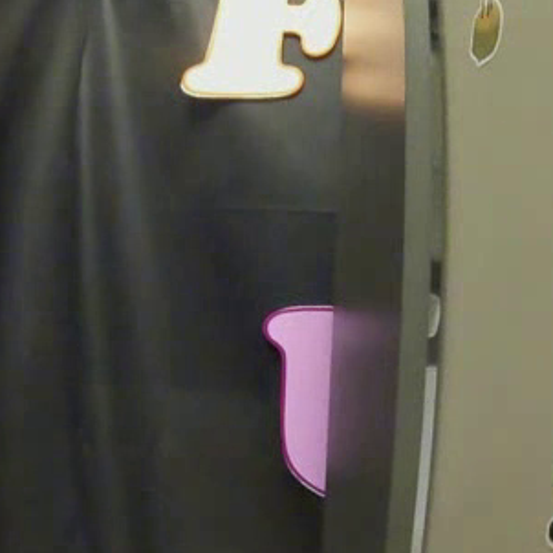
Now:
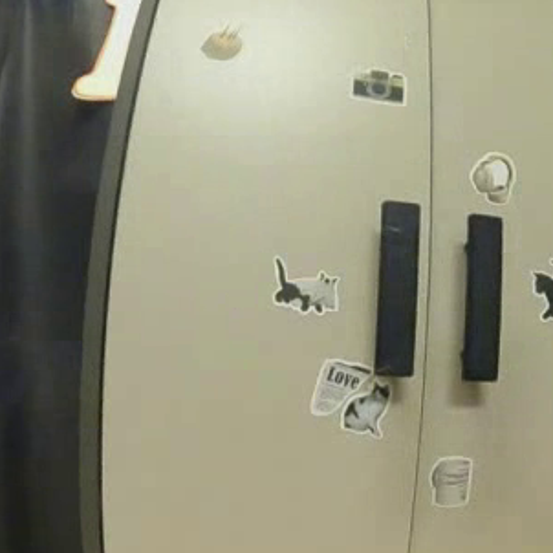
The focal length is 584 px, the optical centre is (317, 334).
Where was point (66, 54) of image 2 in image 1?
[163, 41]
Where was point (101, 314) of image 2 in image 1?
[425, 454]
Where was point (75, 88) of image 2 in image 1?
[186, 84]
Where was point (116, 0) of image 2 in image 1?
out of view
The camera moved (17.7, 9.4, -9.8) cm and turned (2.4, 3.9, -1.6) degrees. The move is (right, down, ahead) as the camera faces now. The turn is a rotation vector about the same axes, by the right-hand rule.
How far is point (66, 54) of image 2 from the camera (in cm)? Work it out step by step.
In image 1: (163, 41)
Lens distortion: too large to triangulate
Depth by eye ≈ 88.3 cm
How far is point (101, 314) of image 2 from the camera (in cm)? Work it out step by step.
In image 1: (425, 454)
Lens distortion: too large to triangulate
Depth by eye ≈ 37.4 cm
